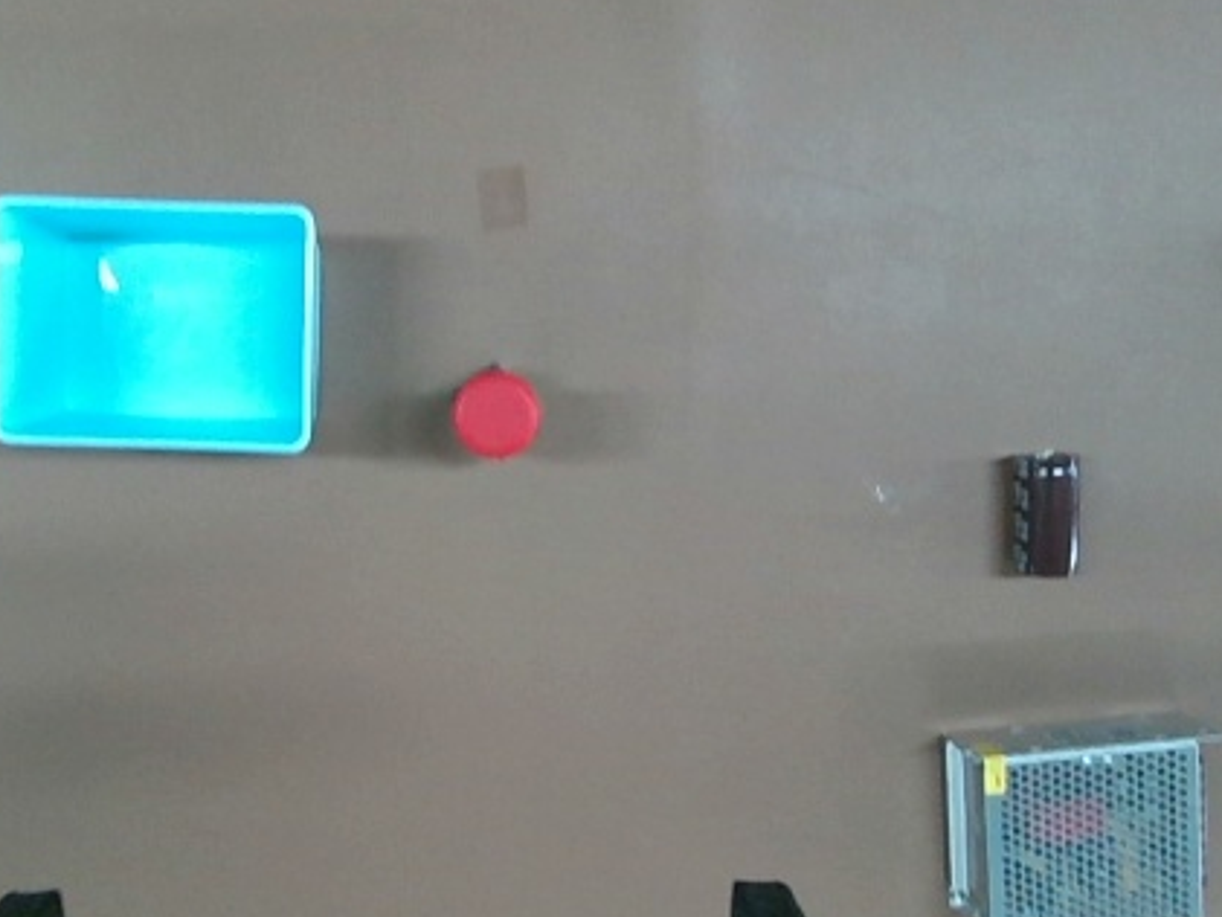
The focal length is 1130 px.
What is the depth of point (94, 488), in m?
0.577
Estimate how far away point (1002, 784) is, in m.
0.560
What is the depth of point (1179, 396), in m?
0.575
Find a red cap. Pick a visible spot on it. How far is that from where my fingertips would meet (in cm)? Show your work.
Where the fingertips would meet: at (405, 913), depth: about 16.4 cm
Red cap: at (497, 404), depth: about 50.0 cm
Forward = object depth - fingertip depth = 50.0 - 16.4 = 33.6 cm
Right of the fingertips: about 2.0 cm
Down from the fingertips: about -9.9 cm
Distance = sqrt(forward^2 + right^2 + down^2) = sqrt(33.6^2 + 2.0^2 + (-9.9)^2) = 35.1 cm
